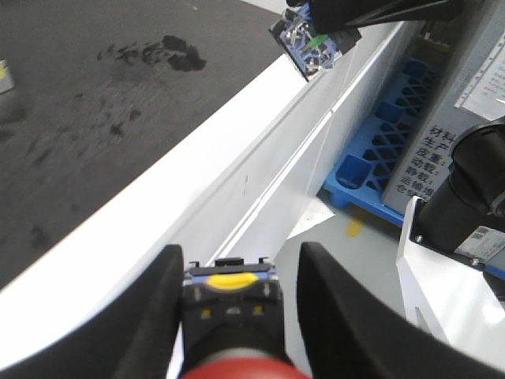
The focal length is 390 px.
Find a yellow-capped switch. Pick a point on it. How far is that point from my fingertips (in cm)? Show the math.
Where the fingertips would meet: pixel (242, 268), depth ≈ 12.0 cm
Yellow-capped switch: pixel (226, 282), depth ≈ 10.7 cm
Ahead = object depth - fingertip depth = 10.7 - 12.0 = -1.3 cm
Right of the fingertips ≈ -0.4 cm
Down from the fingertips ≈ 0.1 cm
Total distance = √(ahead² + right² + down²) = √((-1.3)² + (-0.4)² + 0.1²) = 1.4 cm
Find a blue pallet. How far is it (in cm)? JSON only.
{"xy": [358, 179], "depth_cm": 132.5}
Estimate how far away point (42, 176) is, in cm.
38.7
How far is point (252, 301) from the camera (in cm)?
10.5
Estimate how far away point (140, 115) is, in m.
0.471
